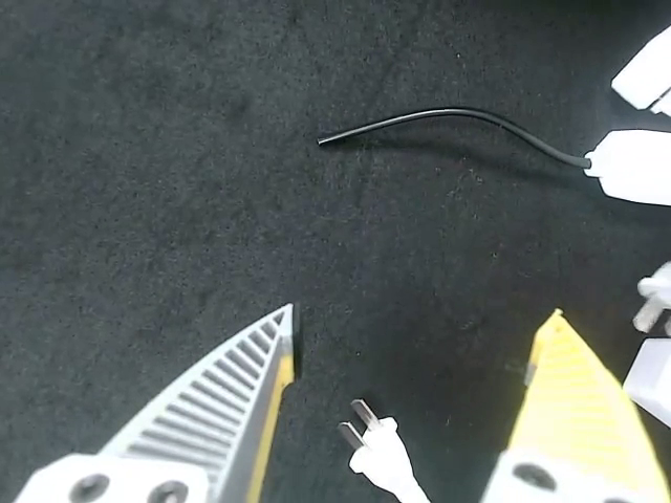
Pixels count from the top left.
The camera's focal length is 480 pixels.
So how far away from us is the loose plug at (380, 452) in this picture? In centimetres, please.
about 18.4 centimetres
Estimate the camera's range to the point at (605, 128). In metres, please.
about 0.232 metres
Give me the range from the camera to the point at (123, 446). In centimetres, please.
about 8.2 centimetres
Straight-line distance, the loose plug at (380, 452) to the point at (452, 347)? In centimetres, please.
about 5.3 centimetres
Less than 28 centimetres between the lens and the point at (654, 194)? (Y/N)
Y
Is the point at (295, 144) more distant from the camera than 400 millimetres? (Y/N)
N
